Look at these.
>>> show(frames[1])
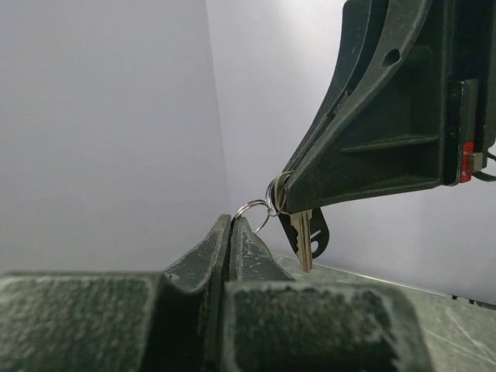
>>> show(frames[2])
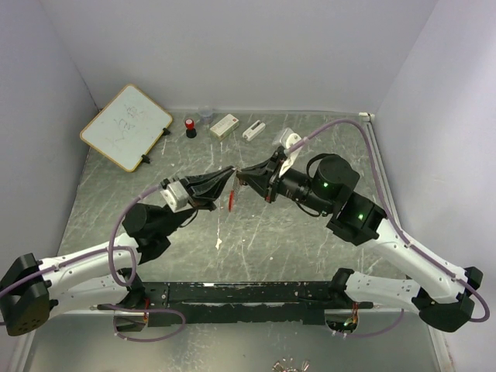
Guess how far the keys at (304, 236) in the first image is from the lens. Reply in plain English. About 150 millimetres from the camera.
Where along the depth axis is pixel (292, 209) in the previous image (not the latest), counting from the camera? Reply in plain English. About 138 millimetres.
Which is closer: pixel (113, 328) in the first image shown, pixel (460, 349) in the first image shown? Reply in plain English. Pixel (113, 328) in the first image shown is nearer the lens.
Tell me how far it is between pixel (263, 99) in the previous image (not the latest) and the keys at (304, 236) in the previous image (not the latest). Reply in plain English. About 720 millimetres, straight-line.
